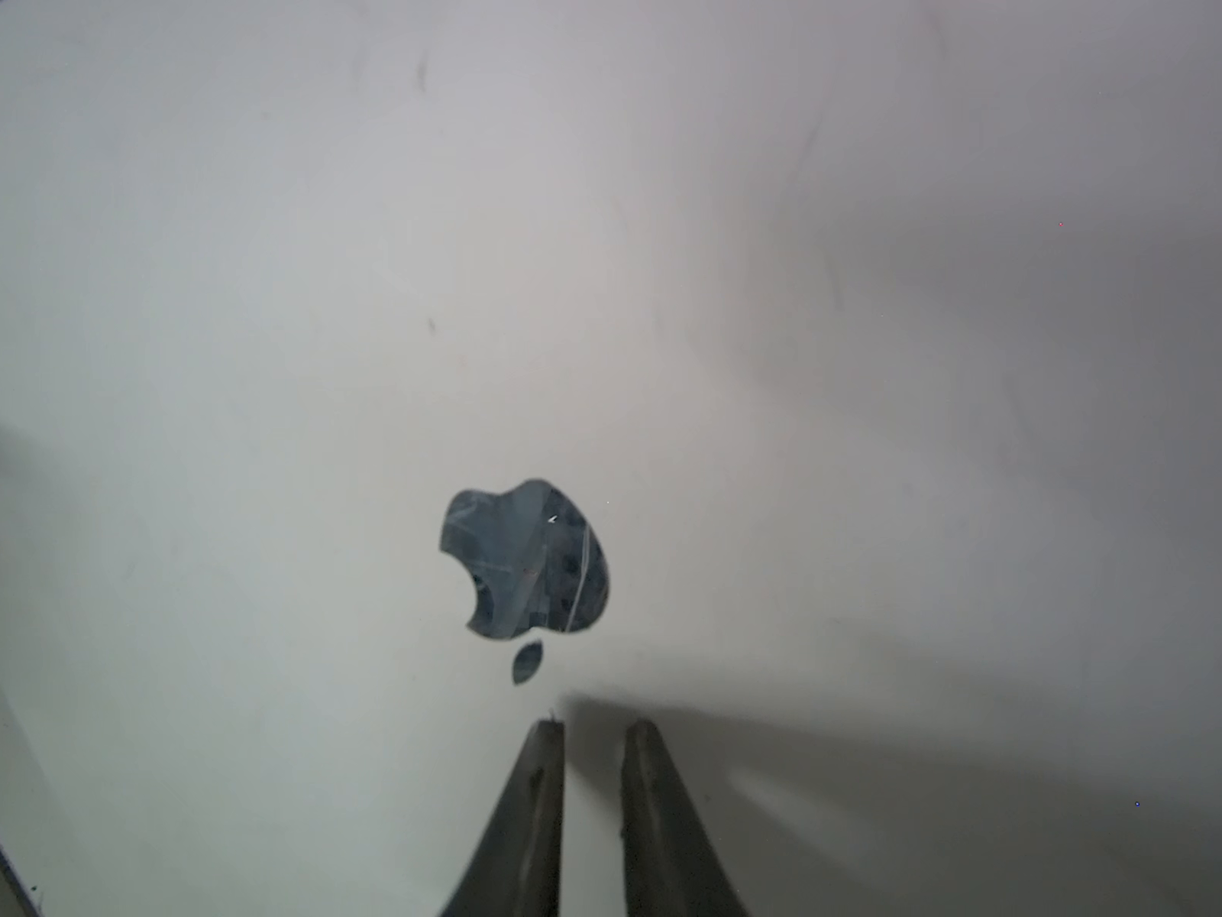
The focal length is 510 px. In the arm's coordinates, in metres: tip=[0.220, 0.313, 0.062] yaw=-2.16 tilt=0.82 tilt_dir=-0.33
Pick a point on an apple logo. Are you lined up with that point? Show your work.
Apple logo: pixel (519, 536)
Going straight down, the gripper lands at: (599, 738)
Offset right in the picture ≈ -0.012 m
Offset up in the picture ≈ 0.036 m
Picture right, in the arm's axes = (cos(yaw), sin(yaw)) = (cos(-2.16), sin(-2.16)) = (-0.556, -0.831)
Picture up, in the arm's axes = (-sin(yaw), cos(yaw)) = (0.831, -0.556)
Move = offset right × picture right + offset up × picture up = -0.012 × (-0.556, -0.831) + 0.036 × (0.831, -0.556) = (0.037, -0.010) m
Goal = tip + move = (0.220, 0.313) + (0.037, -0.010) = (0.257, 0.303) m
Distance to move = √(0.037² + (-0.010)²) = 0.038 m
Lined up (within 0.02 m)? 0.038 ≥ 0.02, so no
